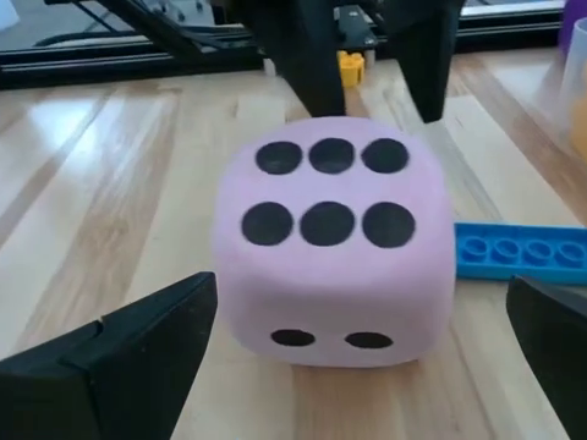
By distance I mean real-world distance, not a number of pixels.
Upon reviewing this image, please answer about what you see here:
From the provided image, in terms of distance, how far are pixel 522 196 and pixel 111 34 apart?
1.626ft

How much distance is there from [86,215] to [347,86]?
259 millimetres

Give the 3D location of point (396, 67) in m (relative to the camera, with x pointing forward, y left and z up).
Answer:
(0.418, -0.111, 0.163)

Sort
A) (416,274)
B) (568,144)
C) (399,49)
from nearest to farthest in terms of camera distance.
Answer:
(416,274) → (399,49) → (568,144)

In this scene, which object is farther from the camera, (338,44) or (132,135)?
(338,44)

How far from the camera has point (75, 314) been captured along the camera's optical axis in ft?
0.704

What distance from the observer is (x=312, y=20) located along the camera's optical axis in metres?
0.151

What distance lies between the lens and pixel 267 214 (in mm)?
130

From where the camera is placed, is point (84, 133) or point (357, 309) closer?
point (357, 309)

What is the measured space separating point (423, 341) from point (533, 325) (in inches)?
1.88

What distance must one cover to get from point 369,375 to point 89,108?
14.83 inches

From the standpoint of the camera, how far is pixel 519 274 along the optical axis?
190 millimetres

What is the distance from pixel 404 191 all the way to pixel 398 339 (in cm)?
4.9

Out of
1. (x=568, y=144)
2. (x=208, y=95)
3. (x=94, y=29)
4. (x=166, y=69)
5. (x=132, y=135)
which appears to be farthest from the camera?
(x=94, y=29)

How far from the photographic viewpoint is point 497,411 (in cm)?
15.1

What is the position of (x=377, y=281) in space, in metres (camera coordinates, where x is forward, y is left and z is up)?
(0.113, -0.024, -0.018)

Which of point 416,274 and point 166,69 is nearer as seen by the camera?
point 416,274

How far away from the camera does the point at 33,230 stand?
27.1cm

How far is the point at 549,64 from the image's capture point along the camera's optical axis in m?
0.391

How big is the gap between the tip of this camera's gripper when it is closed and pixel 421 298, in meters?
0.021

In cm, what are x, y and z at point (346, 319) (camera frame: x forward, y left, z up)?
(12.2, -1.7, -3.1)

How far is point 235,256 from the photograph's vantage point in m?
0.125

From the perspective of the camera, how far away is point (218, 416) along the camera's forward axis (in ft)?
0.543

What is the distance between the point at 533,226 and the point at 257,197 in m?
0.160

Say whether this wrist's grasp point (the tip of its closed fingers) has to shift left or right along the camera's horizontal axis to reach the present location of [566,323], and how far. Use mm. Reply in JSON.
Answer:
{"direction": "right", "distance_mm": 37}

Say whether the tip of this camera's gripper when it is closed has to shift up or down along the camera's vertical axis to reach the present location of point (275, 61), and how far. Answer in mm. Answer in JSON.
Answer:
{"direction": "up", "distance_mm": 87}

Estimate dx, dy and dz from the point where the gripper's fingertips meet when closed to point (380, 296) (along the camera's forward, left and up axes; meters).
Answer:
(0.007, -0.005, -0.003)
